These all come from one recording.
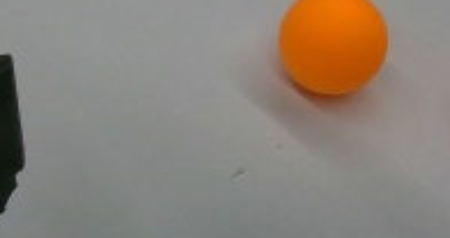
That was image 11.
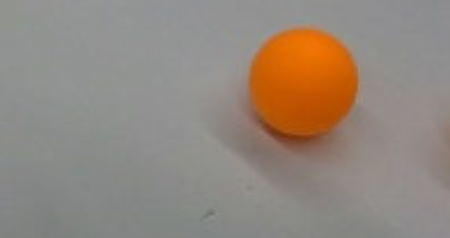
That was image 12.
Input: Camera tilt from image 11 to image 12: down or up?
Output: Up
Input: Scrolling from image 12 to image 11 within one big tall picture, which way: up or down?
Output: Down
